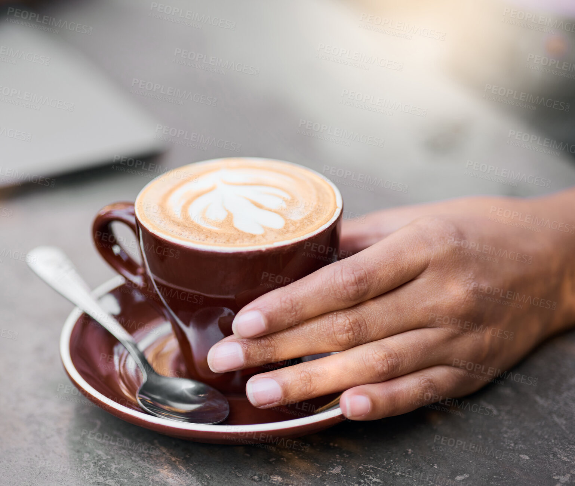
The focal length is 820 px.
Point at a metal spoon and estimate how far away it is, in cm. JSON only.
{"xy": [153, 384], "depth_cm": 35.5}
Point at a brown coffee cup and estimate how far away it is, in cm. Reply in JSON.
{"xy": [208, 281], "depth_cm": 33.0}
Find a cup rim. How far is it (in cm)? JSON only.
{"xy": [255, 247], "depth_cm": 32.0}
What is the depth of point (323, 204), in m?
0.360
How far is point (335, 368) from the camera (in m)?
0.344
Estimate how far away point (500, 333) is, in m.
0.376
